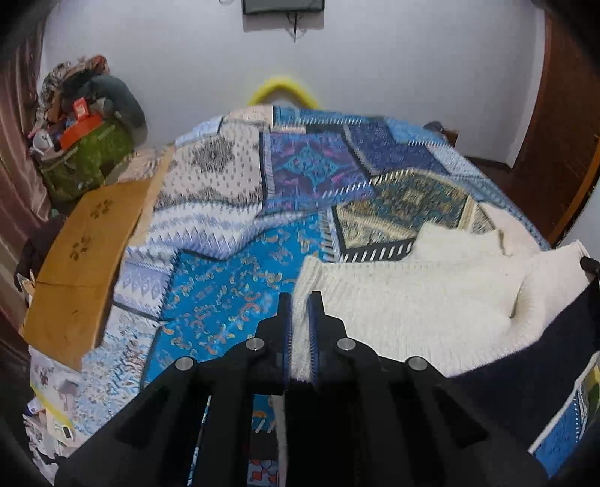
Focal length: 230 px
Question: Depth estimate for the point at (174, 132), please.
Answer: 115.6 cm

Question: Tell me how far it is between the point at (285, 245) and the point at (223, 137).
Answer: 35.2 cm

Question: Is the point at (285, 245) less than 60 cm from the camera? (Y/N)
Answer: Y

Question: How much more distant from the viewpoint is the point at (157, 369) than the point at (271, 389)?
Answer: 12.1 cm

Question: The point at (132, 289) and the point at (223, 137): which is further from the camera?
Answer: the point at (223, 137)

